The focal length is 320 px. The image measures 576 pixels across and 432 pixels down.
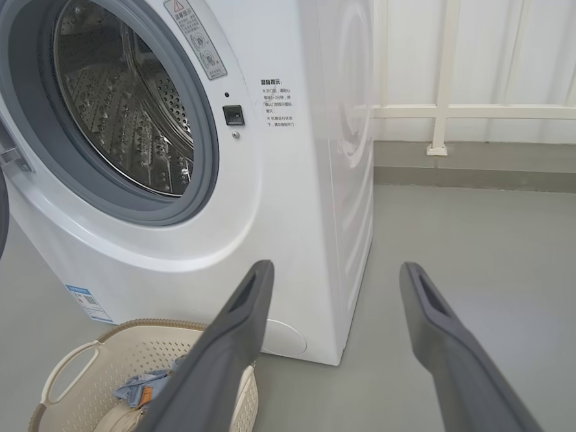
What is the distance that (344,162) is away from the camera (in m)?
0.438

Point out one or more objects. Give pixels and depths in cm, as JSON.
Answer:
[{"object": "white railing", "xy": [560, 113], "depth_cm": 86.0}]

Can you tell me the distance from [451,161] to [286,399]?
0.882 metres

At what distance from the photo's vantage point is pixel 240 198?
16.42 inches

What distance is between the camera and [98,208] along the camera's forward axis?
0.531m

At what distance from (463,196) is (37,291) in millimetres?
1232

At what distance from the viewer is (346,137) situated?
44.1 cm

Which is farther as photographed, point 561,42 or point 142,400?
point 561,42

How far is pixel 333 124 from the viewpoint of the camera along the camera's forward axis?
0.374 meters

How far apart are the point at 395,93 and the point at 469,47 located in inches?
9.95

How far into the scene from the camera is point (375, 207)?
3.224 feet

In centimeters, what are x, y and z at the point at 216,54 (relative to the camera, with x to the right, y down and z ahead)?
(-6.9, -15.8, 32.2)

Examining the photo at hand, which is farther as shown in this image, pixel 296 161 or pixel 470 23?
pixel 470 23

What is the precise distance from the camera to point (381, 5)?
2.954 ft

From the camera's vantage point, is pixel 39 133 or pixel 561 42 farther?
pixel 561 42

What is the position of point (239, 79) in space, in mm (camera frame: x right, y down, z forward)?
(-48, -136, 328)

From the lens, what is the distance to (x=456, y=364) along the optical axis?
6.6 centimetres

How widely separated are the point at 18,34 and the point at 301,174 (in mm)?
385
